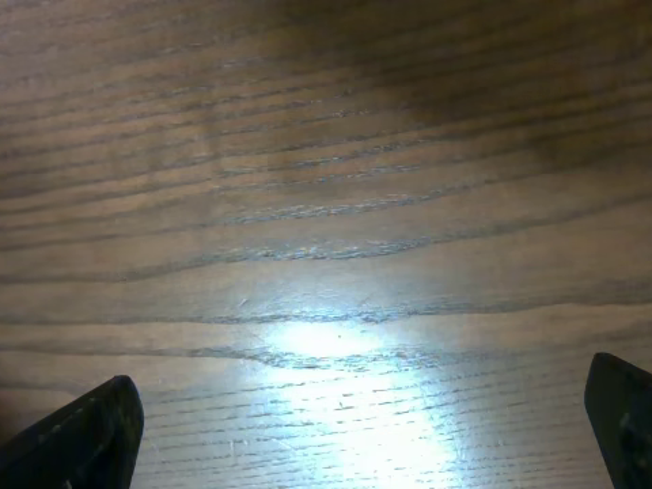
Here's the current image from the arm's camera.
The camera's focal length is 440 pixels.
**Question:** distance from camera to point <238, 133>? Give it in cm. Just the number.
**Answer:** 16

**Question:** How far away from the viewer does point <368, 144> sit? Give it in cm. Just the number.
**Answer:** 15

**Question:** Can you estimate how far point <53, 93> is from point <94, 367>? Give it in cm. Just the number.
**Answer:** 11

